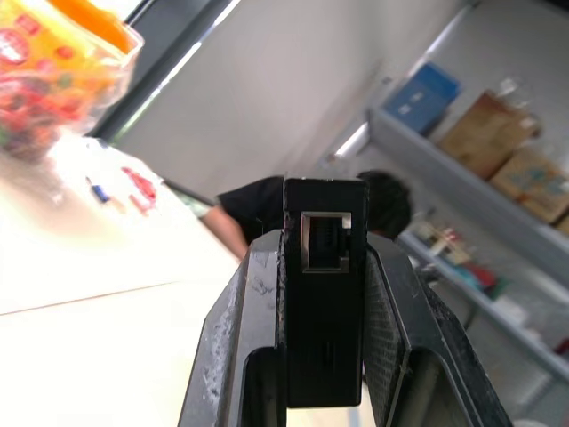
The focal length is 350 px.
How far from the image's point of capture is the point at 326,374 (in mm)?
87

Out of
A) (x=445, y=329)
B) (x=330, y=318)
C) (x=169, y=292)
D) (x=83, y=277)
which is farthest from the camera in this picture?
(x=169, y=292)

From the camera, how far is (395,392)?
0.064m

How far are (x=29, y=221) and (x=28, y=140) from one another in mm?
86

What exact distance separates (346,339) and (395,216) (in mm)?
896

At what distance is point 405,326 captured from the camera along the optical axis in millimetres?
62

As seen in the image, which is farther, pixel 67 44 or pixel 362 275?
pixel 67 44

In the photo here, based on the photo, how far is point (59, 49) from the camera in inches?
12.80

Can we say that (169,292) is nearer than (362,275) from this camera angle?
No

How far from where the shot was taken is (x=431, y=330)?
0.201 ft

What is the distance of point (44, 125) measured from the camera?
34.9 cm

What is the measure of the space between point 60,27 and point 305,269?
36.5cm

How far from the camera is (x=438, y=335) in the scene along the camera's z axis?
60 mm

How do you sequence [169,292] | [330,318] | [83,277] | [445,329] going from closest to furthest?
[445,329] < [330,318] < [83,277] < [169,292]

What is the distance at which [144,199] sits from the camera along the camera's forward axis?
56.7 cm

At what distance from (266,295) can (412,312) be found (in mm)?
27

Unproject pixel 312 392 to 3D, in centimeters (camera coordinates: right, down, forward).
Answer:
(0.7, 4.4, 8.7)

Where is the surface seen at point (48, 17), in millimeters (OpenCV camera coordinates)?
(-213, -179, 315)

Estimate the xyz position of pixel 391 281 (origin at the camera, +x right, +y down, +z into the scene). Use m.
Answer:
(0.022, 0.014, 0.072)

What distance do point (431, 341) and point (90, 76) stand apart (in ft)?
1.309

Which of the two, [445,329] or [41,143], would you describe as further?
[41,143]

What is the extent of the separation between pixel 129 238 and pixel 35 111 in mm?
182

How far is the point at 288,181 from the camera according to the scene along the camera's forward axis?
0.087m
